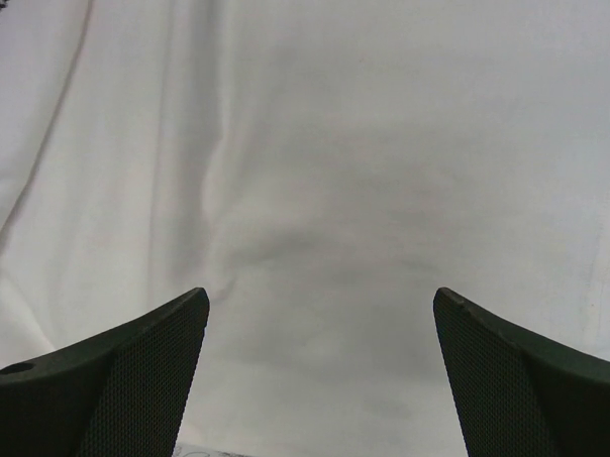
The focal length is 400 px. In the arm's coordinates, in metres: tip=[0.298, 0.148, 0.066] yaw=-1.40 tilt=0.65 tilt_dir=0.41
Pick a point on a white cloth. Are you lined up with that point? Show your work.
White cloth: pixel (321, 161)
Going straight down, the gripper lands at: (341, 258)
Error right in the picture ≈ -0.010 m
Error up in the picture ≈ 0.048 m
Picture right, in the arm's axes = (cos(yaw), sin(yaw)) = (cos(-1.40), sin(-1.40)) = (0.170, -0.985)
Picture up, in the arm's axes = (-sin(yaw), cos(yaw)) = (0.985, 0.170)
Move = error right × picture right + error up × picture up = -0.010 × (0.170, -0.985) + 0.048 × (0.985, 0.170) = (0.046, 0.018) m
Goal = tip + move = (0.298, 0.148) + (0.046, 0.018) = (0.344, 0.166) m
Distance to move = √(0.046² + 0.018²) = 0.049 m
Lined up (within 0.02 m)? 0.049 ≥ 0.02, so no
